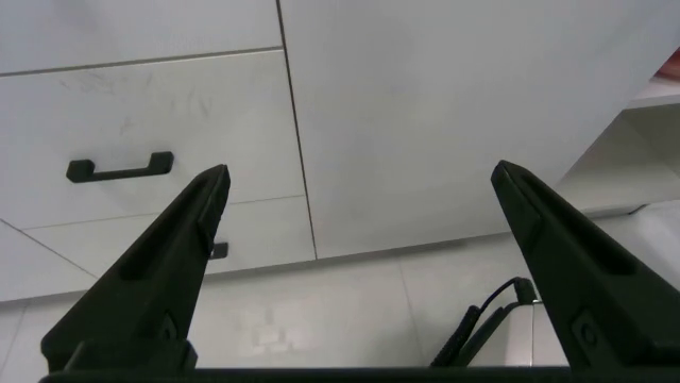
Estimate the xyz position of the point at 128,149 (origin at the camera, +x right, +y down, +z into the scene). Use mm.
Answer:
(-208, -47, 340)

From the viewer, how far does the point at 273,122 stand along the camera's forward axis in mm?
335

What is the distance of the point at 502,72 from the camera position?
1.072ft

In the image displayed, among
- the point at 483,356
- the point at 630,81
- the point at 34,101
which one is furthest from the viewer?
the point at 483,356

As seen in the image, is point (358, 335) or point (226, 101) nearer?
point (226, 101)

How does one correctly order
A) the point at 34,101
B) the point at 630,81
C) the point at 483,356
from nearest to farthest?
the point at 34,101 < the point at 630,81 < the point at 483,356

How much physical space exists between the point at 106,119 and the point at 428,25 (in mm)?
287

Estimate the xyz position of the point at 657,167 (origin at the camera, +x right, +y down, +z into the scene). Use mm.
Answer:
(671, -63, 732)

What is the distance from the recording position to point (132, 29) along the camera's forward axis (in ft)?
0.806

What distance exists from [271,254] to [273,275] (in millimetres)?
172

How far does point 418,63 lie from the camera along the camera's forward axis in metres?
0.303

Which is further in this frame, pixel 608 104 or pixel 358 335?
pixel 358 335

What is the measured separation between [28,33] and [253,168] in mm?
206

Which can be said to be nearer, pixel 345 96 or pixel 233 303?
pixel 345 96

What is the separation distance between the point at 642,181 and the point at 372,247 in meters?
0.586

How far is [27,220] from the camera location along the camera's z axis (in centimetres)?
41.6

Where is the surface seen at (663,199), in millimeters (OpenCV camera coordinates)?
(656, 5, 702)

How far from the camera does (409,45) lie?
28.6cm

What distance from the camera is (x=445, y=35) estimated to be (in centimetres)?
28.4

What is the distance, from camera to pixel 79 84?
276 mm

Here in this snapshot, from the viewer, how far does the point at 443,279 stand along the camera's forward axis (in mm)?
724

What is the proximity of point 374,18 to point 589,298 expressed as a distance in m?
0.243

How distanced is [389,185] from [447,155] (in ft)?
0.268
